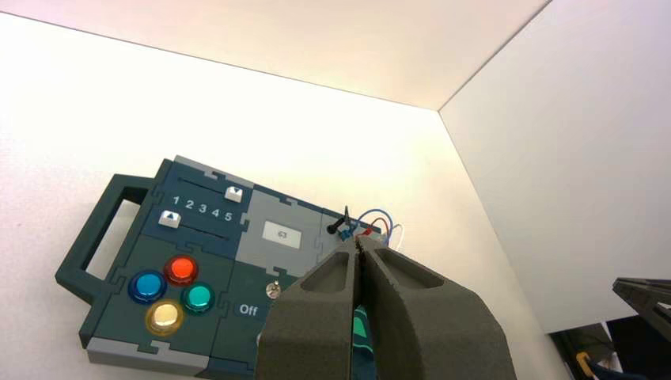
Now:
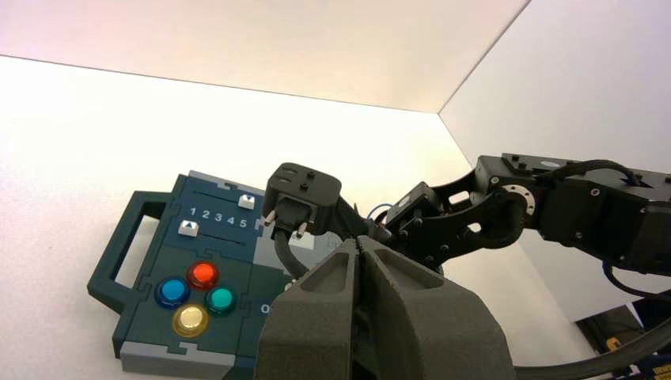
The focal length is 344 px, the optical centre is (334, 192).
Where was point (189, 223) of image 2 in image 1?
[171, 214]
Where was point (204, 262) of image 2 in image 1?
[184, 256]
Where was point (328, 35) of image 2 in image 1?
[335, 20]
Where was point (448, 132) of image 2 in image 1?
[446, 132]
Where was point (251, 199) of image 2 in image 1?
[238, 191]
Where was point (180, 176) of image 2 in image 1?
[165, 161]
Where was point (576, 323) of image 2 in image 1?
[550, 335]
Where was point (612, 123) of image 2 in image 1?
[611, 143]
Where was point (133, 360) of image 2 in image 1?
[101, 355]
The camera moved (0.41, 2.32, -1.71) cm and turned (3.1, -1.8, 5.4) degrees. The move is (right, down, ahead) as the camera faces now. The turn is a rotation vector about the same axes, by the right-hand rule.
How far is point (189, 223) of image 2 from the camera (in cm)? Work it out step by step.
Match in image 1: (171, 214)
Lens distortion: small
With the camera's turn undone = (171, 214) rotated by (-3.1, 1.8, -5.4) degrees = (187, 247)
Disparity in y = 247 - 223 = 24 px
Pixels from centre = 247 - 192 = 55 px
Depth = (focal length * move down - pixels from centre * move ahead) / disparity = (344 * 2.32 - 55 * (-1.71)) / 24 = (798.08 - (-94.05)) / 24 = 892.13 / 24 = 37.2 cm
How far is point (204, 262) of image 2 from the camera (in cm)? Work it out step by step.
Match in image 1: (184, 256)
Lens distortion: small
With the camera's turn undone = (184, 256) rotated by (-3.1, 1.8, -5.4) degrees = (202, 288)
Disparity in y = 288 - 262 = 26 px
Pixels from centre = 288 - 192 = 96 px
Depth = (focal length * move down - pixels from centre * move ahead) / disparity = (344 * 2.32 - 96 * (-1.71)) / 26 = (798.08 - (-164.16)) / 26 = 962.24 / 26 = 37.0 cm
